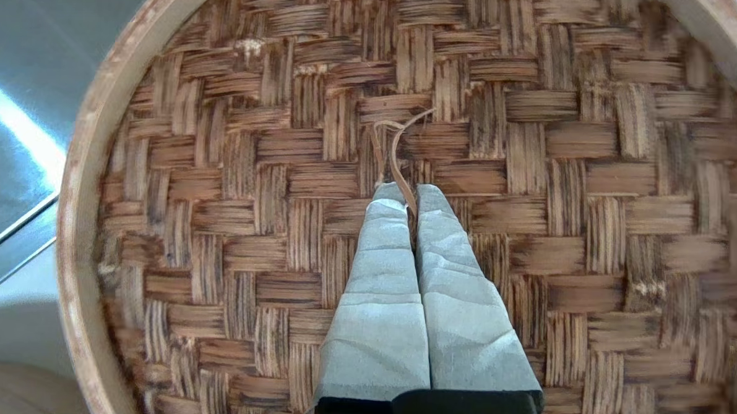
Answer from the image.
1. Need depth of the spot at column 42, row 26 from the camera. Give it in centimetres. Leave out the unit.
27.1
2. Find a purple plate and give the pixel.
Purple plate not visible.
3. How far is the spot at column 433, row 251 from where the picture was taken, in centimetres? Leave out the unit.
10.7
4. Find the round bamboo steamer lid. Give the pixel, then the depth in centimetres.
column 533, row 186, 14.7 centimeters
